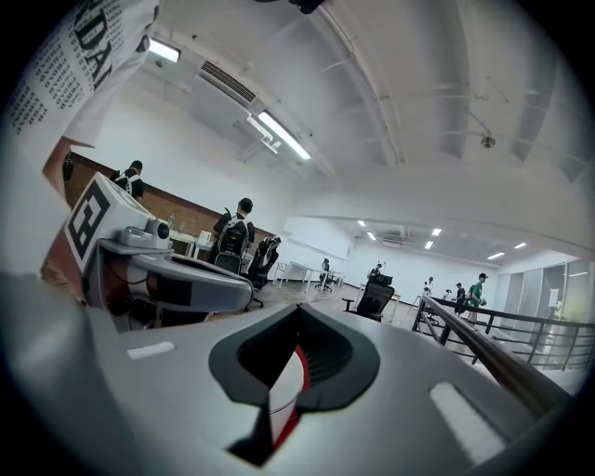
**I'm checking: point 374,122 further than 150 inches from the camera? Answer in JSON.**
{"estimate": false}

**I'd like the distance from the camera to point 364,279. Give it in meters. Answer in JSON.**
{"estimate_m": 4.905}

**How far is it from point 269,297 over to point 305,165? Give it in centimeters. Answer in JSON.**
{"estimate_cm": 308.9}

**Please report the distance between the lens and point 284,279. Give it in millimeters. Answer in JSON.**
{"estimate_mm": 4246}

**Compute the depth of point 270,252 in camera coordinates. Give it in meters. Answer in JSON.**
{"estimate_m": 2.304}

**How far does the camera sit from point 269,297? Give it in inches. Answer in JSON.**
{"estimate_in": 101.4}

